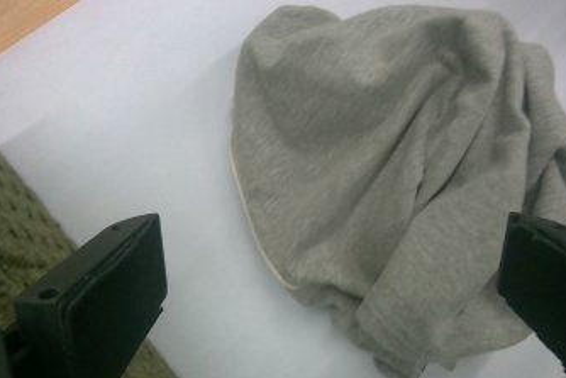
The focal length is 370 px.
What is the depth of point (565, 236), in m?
0.077
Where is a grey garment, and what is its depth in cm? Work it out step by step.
Location: (405, 138)
Edge pixels: (262, 246), (553, 94)
Apparent size = √((553 − 262)² + (246 − 94)²) = 328 px
Actual size ≈ 17.3 cm
Distance from the camera = focal length × actual size ÷ apparent size = 370 × 17.3 ÷ 328 = 19.5 cm
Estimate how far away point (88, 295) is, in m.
0.062
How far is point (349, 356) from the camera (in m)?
0.236
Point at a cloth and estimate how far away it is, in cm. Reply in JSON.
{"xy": [4, 241], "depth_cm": 18.0}
